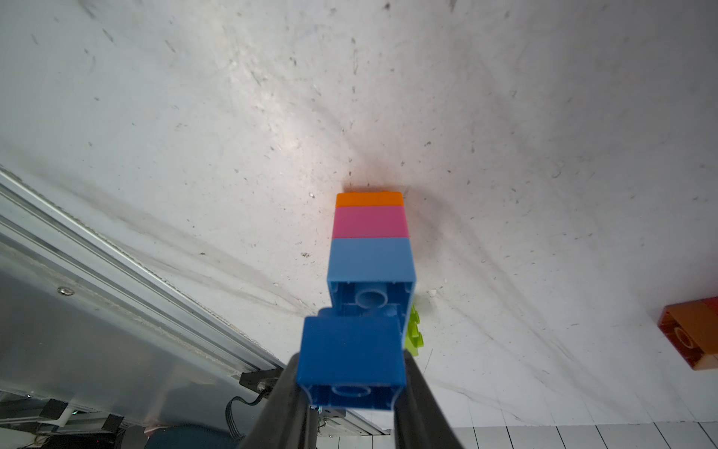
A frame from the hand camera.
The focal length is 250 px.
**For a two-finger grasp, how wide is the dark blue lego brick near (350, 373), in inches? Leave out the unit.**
1.2

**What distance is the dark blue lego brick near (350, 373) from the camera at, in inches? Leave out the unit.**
2.8

